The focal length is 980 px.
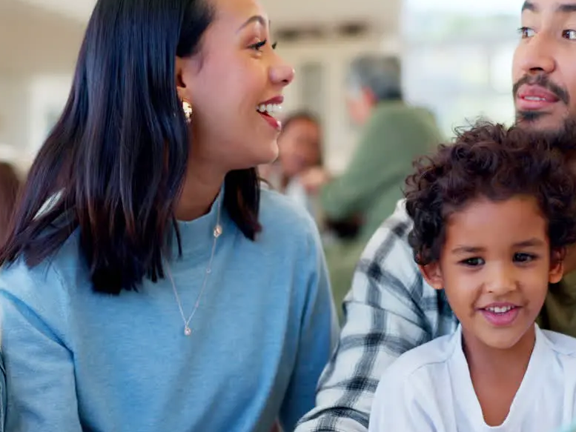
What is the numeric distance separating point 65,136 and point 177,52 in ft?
0.66

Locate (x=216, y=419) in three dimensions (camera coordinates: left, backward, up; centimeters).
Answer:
(10, -146, -30)

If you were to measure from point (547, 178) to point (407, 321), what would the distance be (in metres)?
0.30

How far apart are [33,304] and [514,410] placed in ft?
2.12

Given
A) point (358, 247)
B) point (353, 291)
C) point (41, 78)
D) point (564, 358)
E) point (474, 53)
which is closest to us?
point (564, 358)

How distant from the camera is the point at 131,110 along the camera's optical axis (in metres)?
1.37

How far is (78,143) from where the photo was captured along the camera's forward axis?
4.68 feet

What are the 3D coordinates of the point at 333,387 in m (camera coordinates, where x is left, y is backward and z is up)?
(-0.06, -1.35, -0.24)

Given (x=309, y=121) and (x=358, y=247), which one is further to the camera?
(x=309, y=121)

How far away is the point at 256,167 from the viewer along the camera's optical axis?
5.04ft

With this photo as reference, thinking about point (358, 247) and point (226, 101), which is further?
point (358, 247)

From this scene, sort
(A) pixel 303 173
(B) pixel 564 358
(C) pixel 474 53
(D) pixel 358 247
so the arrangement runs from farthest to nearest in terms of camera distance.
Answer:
1. (C) pixel 474 53
2. (A) pixel 303 173
3. (D) pixel 358 247
4. (B) pixel 564 358

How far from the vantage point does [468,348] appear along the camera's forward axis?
4.21ft

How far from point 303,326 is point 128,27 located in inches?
21.1

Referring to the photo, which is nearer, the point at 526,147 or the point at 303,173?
the point at 526,147

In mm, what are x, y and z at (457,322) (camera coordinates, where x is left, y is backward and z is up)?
(-247, -1414, -155)

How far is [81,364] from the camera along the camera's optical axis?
4.47 ft

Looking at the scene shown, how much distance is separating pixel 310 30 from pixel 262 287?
302 inches

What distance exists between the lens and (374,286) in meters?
1.43

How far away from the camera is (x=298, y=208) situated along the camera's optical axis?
1641 mm

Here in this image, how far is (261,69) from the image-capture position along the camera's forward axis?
1.44m

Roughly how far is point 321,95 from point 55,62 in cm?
279

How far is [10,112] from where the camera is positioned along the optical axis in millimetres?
9914
